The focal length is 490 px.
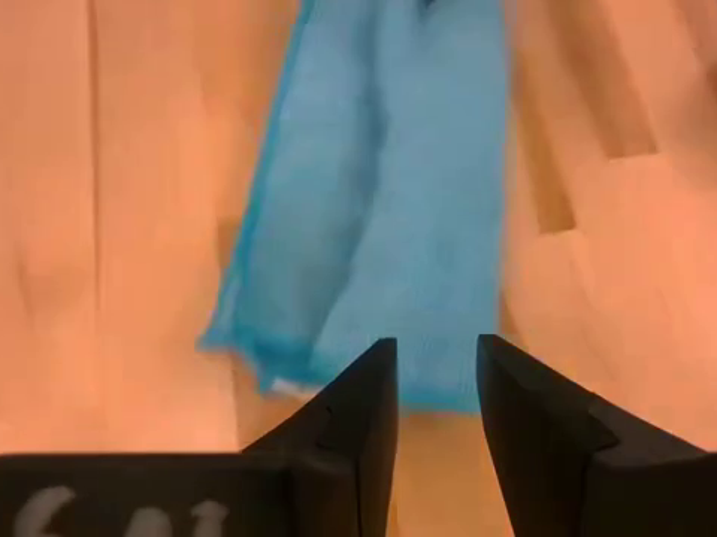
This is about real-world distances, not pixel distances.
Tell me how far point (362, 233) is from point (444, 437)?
0.077m

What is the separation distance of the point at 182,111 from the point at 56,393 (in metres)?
0.110

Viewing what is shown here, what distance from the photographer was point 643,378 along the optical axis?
0.167 metres

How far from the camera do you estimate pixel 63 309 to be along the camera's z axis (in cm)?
17.0

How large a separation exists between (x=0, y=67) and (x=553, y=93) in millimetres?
219

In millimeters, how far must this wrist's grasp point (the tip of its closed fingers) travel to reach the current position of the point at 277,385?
73

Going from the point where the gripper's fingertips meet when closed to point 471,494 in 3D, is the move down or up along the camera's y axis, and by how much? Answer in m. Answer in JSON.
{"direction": "down", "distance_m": 0.054}

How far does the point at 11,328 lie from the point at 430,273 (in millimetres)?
144

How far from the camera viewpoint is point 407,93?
0.636ft

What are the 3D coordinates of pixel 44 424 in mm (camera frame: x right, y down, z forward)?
(-101, 50, 160)

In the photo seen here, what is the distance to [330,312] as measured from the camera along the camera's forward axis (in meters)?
0.170

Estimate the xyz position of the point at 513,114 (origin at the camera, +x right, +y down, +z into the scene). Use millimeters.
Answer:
(64, -63, 195)

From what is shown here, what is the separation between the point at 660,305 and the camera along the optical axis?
17.5 centimetres

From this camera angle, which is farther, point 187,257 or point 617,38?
point 617,38

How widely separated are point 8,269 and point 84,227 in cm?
2.8

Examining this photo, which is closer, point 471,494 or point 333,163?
point 471,494

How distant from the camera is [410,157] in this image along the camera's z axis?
0.186m

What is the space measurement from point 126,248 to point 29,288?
0.034 metres

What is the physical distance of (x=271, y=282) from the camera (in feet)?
0.567

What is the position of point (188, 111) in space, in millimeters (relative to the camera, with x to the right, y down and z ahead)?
(-65, -61, 191)

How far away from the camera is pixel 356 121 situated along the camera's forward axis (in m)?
0.191

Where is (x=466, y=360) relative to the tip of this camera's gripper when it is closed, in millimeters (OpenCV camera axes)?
(21, 12, 58)

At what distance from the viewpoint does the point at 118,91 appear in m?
0.192

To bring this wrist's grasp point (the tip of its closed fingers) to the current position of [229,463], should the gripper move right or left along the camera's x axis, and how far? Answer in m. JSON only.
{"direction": "left", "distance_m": 0.027}
